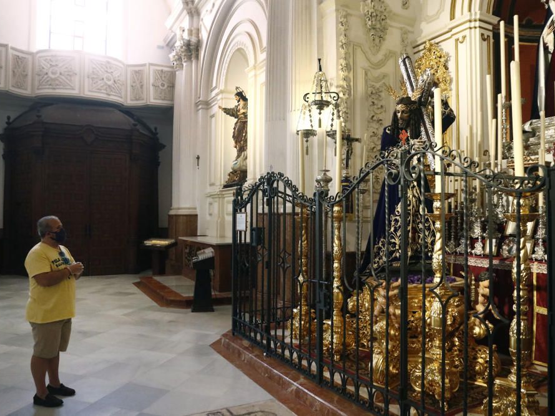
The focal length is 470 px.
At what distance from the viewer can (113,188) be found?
12145 mm

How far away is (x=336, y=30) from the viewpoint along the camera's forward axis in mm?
5930

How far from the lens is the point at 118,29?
513 inches

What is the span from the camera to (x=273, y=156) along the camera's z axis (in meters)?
6.17

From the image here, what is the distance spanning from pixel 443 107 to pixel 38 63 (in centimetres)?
1038

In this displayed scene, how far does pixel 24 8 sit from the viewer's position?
1201 cm

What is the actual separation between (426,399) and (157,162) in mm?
11502

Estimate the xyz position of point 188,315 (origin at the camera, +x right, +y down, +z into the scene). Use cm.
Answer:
(-129, 156, 682)

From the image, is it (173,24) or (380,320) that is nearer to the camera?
(380,320)

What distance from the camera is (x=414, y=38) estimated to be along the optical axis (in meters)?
6.44

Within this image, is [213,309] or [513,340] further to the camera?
[213,309]

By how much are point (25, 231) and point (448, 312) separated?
425 inches

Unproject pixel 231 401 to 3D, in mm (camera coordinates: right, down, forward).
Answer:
(-351, 1493, 3620)

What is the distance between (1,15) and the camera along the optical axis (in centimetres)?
1174

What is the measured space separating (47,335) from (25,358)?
5.29 ft

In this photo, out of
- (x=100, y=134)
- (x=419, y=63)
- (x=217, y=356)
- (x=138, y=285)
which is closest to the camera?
(x=217, y=356)

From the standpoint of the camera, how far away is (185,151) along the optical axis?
11.6 m

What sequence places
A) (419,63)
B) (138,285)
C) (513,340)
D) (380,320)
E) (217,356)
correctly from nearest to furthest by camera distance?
(513,340)
(380,320)
(217,356)
(419,63)
(138,285)

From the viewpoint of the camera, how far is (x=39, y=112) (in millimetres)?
11458

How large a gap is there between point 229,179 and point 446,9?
565 centimetres

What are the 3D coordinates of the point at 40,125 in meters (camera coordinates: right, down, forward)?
(-5.62, -1.96, 11.14)

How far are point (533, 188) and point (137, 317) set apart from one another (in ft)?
18.9

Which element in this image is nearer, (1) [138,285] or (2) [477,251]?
(2) [477,251]
